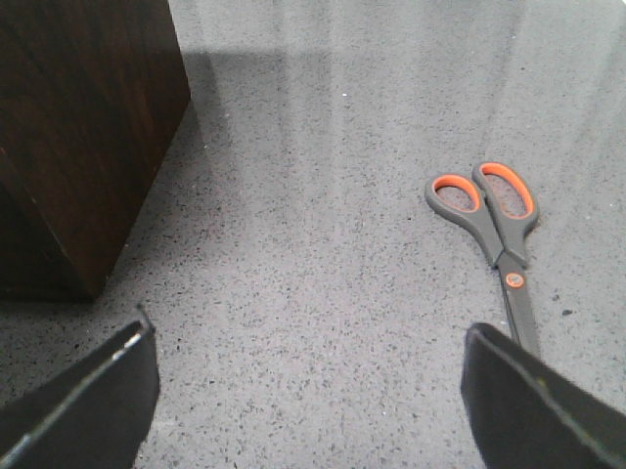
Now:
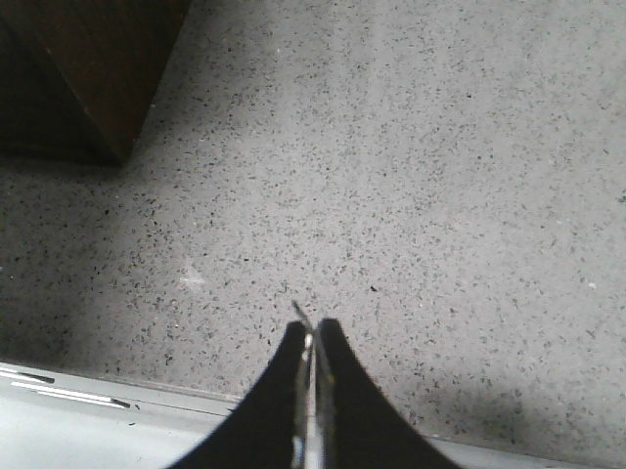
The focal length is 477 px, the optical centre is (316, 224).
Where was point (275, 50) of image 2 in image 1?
[238, 192]
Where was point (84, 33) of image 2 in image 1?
[67, 185]
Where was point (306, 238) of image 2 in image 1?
[270, 356]
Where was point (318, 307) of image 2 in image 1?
[284, 425]
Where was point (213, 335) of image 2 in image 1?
[179, 462]
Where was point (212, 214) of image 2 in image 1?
[179, 340]
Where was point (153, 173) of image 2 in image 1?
[123, 306]
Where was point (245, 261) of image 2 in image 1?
[211, 383]
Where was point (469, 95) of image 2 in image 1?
[409, 218]
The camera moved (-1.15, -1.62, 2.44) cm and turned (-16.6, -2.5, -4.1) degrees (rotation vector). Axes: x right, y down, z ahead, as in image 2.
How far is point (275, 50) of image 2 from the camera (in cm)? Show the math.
Match in image 1: (238, 192)
Lens distortion: small
With the camera's turn undone = (238, 192) rotated by (16.6, 2.5, 4.1) degrees = (263, 42)
Parallax in x = 263 - 275 = -12 px
Pixels from centre = 263 - 316 = -53 px
Depth = (focal length · move right - pixels from centre · move ahead) / parallax = (477 · (-1.15) - (-53) · 2.44) / (-12) = (-548.55 - (-129.32)) / (-12) = -419.23 / (-12) = 34.9 cm
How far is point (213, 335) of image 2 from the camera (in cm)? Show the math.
Match in image 1: (179, 462)
Lens distortion: small
With the camera's turn undone = (179, 462) rotated by (16.6, 2.5, 4.1) degrees = (202, 298)
Parallax in y = 298 - 335 = -37 px
Pixels from centre = 298 - 224 = 74 px
Depth = (focal length · move down - pixels from centre · move ahead) / parallax = (477 · (-1.62) - 74 · 2.44) / (-37) = (-772.74 - 180.56) / (-37) = -953.3 / (-37) = 25.8 cm
